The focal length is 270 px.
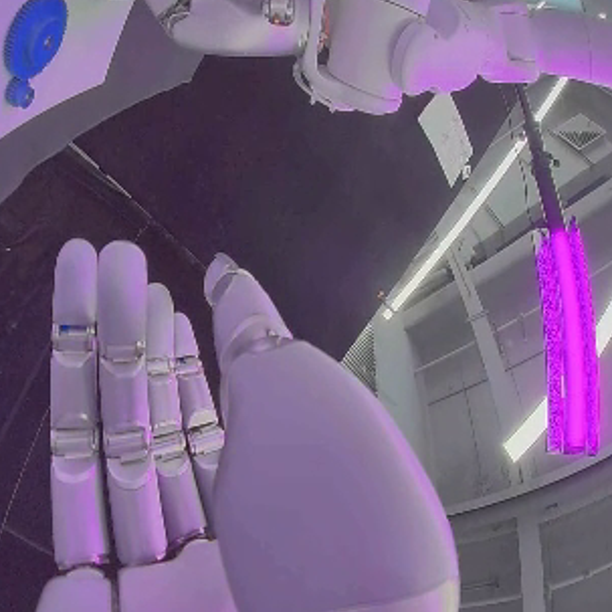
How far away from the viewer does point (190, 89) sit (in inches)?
29.33

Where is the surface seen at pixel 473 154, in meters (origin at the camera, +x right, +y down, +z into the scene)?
(0.806, -0.602, 1.150)

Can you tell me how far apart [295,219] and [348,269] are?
0.290 m

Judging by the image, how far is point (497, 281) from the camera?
2.636m

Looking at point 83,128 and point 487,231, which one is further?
point 487,231

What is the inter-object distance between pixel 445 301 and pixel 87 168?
135.67 inches

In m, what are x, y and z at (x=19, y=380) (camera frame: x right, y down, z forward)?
(-0.685, 0.108, 0.405)

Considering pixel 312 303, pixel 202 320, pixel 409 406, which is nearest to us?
pixel 202 320

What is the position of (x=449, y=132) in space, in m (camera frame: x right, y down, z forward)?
(0.639, -0.627, 1.073)

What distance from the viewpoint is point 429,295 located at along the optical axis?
323.3 cm

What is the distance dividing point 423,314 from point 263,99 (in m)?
2.880

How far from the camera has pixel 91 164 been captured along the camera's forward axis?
671 millimetres

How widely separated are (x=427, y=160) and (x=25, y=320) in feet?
4.825

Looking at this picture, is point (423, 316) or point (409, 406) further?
point (423, 316)

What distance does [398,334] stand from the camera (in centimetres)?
294.1

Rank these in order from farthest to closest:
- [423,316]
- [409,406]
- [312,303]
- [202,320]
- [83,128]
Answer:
[423,316]
[409,406]
[312,303]
[202,320]
[83,128]

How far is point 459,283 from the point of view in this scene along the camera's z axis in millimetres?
2580

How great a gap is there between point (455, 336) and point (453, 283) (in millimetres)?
583

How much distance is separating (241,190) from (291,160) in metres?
0.197

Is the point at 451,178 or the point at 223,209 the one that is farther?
the point at 451,178

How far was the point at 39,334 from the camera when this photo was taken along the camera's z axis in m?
0.477

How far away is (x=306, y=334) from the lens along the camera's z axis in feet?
3.906

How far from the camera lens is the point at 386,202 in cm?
111.0
